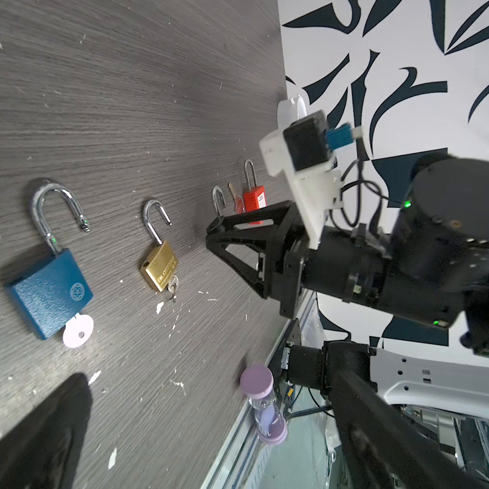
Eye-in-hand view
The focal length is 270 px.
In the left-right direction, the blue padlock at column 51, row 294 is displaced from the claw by 8.7 cm left.
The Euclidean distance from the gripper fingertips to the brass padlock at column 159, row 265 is 14.8 cm.
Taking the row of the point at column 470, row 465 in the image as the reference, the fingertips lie above it.
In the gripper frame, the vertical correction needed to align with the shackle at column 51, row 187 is 3.8 cm up.
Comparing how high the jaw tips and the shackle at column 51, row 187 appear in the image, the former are lower.
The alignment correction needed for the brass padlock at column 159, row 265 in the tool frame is 3.9 cm left and 4.0 cm down.
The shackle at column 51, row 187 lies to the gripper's left.
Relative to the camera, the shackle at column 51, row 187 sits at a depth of 16.4 cm.
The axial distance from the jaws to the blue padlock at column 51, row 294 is 6.2 cm.
